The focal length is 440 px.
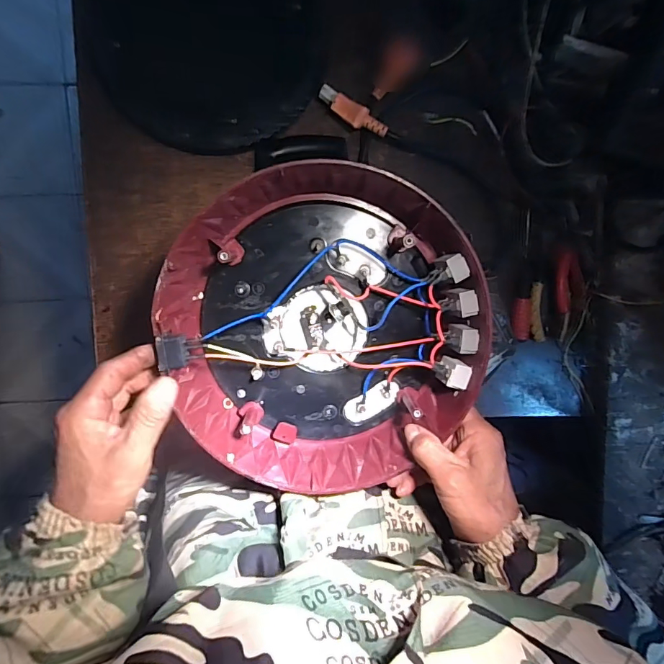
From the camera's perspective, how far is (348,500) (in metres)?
0.396

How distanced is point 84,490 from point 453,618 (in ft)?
0.807

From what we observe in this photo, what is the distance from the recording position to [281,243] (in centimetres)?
37.7

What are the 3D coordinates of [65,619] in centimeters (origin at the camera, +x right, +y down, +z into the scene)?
(-17.4, 18.8, 28.7)

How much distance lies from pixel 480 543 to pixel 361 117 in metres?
0.442

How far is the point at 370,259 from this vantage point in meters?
0.383

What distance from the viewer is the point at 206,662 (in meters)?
0.200

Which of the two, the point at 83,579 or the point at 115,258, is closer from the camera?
the point at 83,579

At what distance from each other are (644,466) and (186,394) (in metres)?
0.599

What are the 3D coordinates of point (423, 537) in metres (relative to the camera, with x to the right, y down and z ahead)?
(0.081, 0.182, 0.388)

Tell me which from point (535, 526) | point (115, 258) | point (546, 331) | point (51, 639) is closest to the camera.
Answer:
point (51, 639)

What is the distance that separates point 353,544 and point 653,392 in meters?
0.471

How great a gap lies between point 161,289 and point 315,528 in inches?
9.35

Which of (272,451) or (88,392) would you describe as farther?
(272,451)

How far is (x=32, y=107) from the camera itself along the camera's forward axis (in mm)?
1203

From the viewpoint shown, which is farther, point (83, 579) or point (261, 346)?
point (261, 346)

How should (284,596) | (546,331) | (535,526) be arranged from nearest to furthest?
1. (284,596)
2. (535,526)
3. (546,331)

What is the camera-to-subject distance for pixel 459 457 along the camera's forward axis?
361mm

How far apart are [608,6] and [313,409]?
1.819ft

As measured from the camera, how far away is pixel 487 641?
8.88 inches

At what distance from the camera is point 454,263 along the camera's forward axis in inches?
13.99

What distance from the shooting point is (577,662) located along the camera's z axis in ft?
0.780

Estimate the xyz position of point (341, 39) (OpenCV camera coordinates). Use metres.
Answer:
(0.010, -0.340, 0.513)
